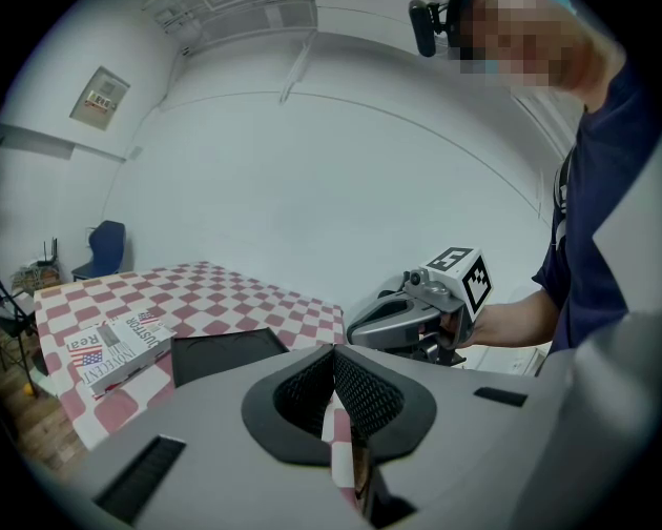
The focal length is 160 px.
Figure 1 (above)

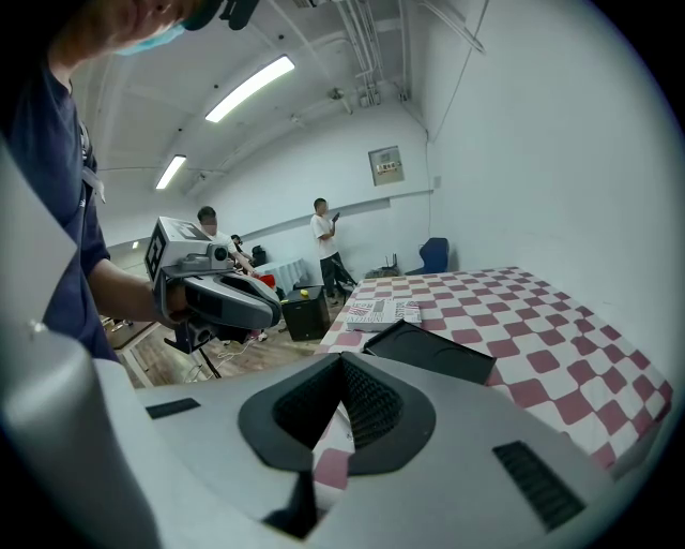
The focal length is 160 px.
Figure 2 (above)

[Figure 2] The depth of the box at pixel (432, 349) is twenty-nine centimetres.
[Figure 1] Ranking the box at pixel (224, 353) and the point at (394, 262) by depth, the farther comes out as the point at (394, 262).
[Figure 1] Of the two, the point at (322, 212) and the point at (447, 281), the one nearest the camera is the point at (447, 281).
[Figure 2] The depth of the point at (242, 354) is one hundred sixty-three centimetres.
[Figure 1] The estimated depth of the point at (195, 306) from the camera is forty-seven centimetres.
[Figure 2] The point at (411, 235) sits two hundred forty-two centimetres from the camera.
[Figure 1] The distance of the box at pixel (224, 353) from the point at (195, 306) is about thirty-four centimetres.
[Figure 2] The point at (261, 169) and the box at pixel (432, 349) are three hundred seventy-six centimetres apart.
